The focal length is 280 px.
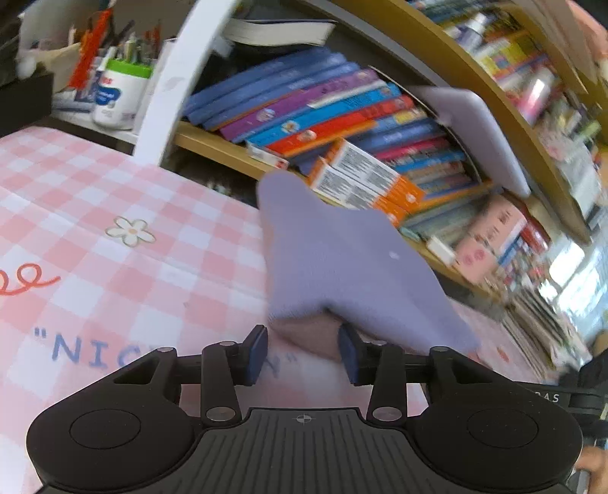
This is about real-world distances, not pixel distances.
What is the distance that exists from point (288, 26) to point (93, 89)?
30.0 cm

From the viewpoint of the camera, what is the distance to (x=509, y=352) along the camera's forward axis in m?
0.410

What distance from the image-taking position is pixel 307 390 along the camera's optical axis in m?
0.158

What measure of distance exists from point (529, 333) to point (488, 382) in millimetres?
559

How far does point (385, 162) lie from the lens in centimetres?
40.1

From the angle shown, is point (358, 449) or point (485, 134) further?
point (485, 134)

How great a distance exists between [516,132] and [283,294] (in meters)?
0.477

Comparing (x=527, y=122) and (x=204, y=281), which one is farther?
(x=527, y=122)

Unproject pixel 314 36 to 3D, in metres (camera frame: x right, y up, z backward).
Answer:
(0.011, 0.272, -0.263)

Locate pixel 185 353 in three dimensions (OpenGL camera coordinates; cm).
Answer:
(-6.4, -4.9, -13.6)

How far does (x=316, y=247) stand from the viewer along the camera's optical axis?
18.4cm

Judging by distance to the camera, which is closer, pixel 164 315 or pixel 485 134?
pixel 164 315

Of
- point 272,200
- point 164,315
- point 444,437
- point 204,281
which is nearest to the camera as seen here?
point 444,437

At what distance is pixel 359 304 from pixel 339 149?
25.7 centimetres

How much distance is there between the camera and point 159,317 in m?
0.144

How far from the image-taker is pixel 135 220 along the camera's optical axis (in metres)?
0.197

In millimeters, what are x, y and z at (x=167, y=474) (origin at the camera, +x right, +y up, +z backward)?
(-26, -40, -38)

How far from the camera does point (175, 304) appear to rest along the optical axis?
0.159 m

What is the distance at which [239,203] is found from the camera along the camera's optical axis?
317mm

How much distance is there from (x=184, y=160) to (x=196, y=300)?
24.6cm

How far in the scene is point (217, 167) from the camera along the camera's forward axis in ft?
1.226

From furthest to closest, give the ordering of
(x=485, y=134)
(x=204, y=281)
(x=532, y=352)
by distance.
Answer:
(x=532, y=352) > (x=485, y=134) > (x=204, y=281)

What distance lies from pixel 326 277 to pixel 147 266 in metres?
0.118
